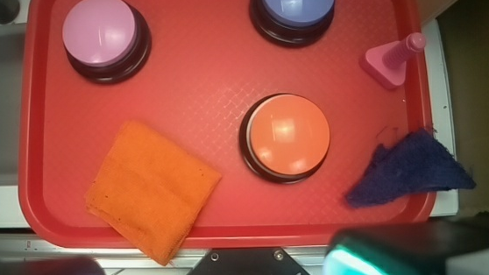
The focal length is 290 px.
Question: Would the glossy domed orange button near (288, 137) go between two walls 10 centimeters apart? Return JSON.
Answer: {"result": true}

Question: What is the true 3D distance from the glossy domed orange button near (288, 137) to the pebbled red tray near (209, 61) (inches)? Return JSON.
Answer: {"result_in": 4.5}

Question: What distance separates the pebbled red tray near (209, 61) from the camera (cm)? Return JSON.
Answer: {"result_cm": 29.1}

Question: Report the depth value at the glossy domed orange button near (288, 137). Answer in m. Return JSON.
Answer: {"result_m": 0.255}

